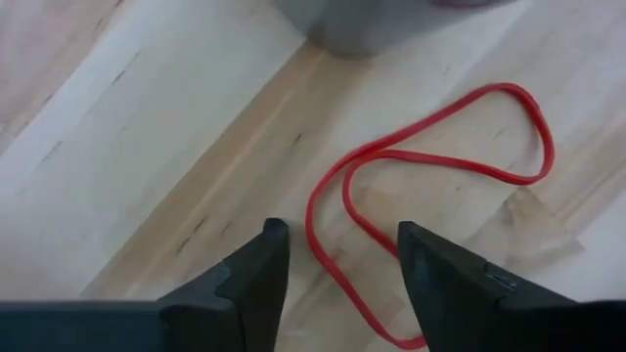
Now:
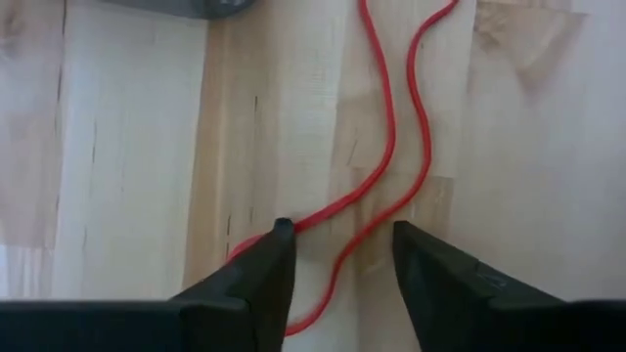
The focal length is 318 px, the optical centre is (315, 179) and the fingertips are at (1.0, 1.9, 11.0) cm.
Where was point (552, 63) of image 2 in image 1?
[537, 265]
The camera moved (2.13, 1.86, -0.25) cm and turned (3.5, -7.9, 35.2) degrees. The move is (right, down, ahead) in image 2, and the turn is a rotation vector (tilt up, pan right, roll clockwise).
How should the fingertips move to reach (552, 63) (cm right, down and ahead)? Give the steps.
In image 1: (537, 265)
Lens distortion: small
With the camera's turn undone = (537, 265) rotated by (-3.5, 7.9, -35.2) degrees = (626, 119)
Disparity in x = 626 - 552 = 74 px
Pixels from centre = 626 - 315 = 311 px
Depth = (focal length * move right - pixels from centre * move ahead) / disparity = (318 * 2.13 - 311 * (-0.25)) / 74 = (677.34 - (-77.75)) / 74 = 755.09 / 74 = 10.2 cm
Right of the camera = (x - centre x) * depth / focal length = (552 - 315) * 10.2 / 318 = 7.6 cm
Down from the camera = (y - centre y) * depth / focal length = (63 - 179) * 10.2 / 318 = -3.7 cm
Offset = (right, down, depth) - fingertips = (7.6, -3.7, 10.2) - (1.0, 1.9, 11.0) = (6.6, -5.6, -0.8) cm
If I closed now, would that point be between the fingertips? no
